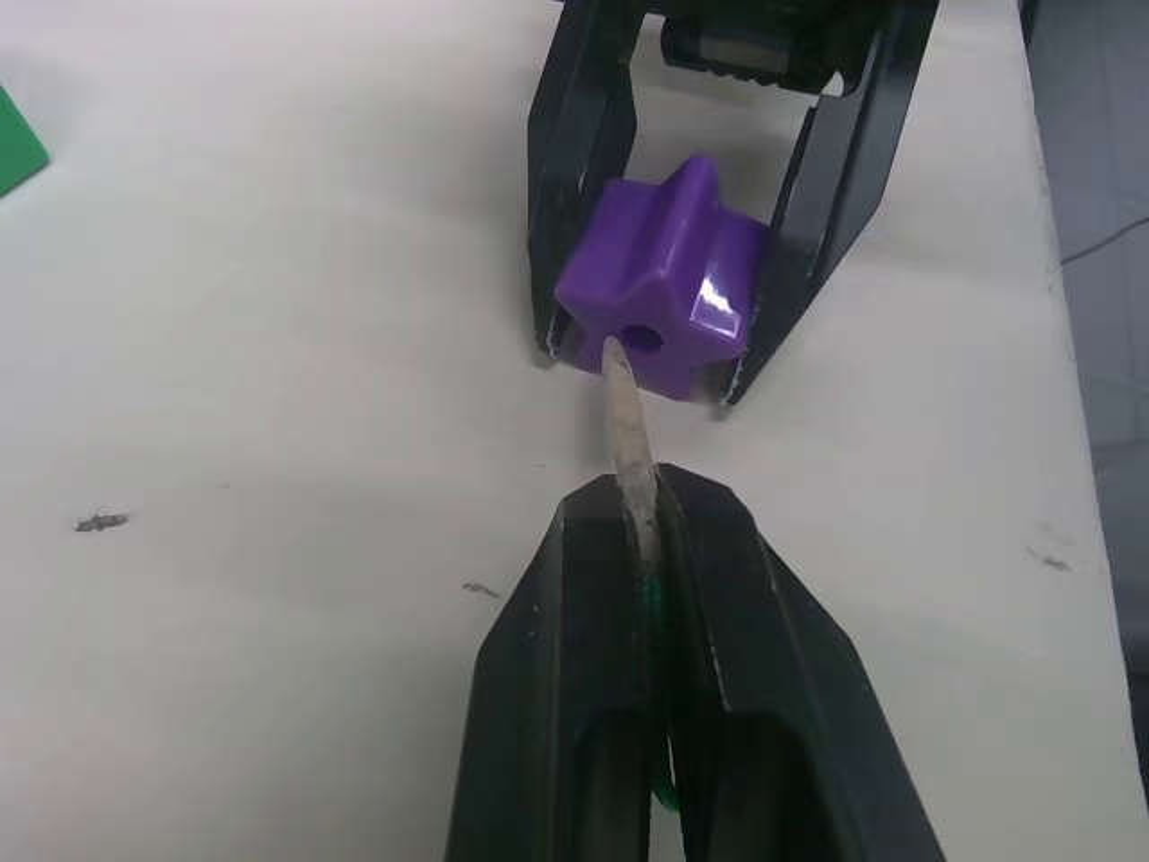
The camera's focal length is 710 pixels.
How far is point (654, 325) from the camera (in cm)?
12.2
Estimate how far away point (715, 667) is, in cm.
6.0
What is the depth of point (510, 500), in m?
0.123
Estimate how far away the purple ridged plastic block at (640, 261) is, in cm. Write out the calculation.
Physical span ≈ 3.2 cm
Edges: (580, 241), (752, 298)
Apparent span = √((752 − 580)² + (298 − 241)²) = 181 px
Depth = focal length × physical span ÷ apparent span = 710 × 3.2 ÷ 181 = 12.6 cm
